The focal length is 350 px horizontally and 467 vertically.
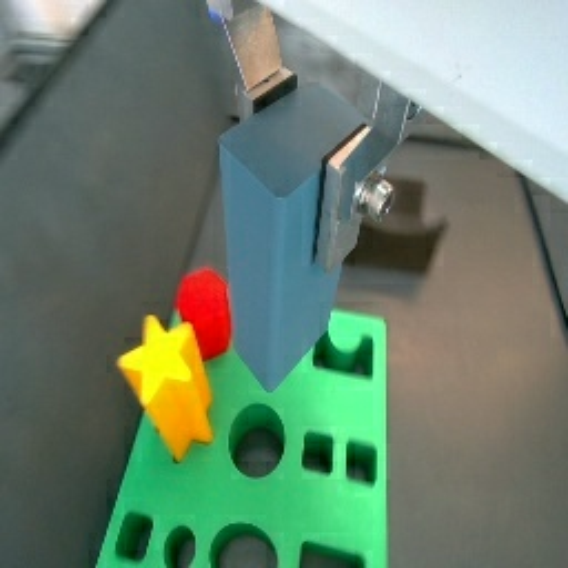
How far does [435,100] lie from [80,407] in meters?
0.36

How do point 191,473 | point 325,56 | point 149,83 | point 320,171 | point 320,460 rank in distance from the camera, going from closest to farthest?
point 320,171, point 191,473, point 320,460, point 149,83, point 325,56

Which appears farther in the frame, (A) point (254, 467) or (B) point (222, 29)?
(B) point (222, 29)

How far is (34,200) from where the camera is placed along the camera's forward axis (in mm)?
343

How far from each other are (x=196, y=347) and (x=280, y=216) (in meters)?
0.18

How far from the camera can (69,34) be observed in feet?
2.72

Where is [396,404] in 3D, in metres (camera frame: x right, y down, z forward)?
(0.133, 0.100, 0.388)

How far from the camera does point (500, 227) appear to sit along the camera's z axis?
50.9cm

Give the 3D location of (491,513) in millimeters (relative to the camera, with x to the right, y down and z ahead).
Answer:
(210, 167, 337)

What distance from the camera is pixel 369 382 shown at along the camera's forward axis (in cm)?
34.7

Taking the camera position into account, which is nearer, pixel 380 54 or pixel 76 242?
pixel 380 54

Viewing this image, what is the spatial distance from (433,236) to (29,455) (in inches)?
17.74

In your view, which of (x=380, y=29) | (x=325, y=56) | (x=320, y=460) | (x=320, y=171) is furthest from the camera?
(x=325, y=56)

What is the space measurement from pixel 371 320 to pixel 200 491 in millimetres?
215

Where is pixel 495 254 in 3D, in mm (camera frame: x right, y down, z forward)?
(308, -34, 486)

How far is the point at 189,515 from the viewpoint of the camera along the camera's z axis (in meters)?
0.29

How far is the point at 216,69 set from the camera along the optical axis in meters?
0.62

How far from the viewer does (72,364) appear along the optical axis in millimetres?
335

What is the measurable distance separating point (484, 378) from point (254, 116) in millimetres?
390

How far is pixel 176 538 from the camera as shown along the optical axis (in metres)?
0.30

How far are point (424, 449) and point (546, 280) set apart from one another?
267 mm

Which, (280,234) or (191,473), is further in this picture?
(191,473)

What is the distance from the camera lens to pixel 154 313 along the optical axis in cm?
41.8
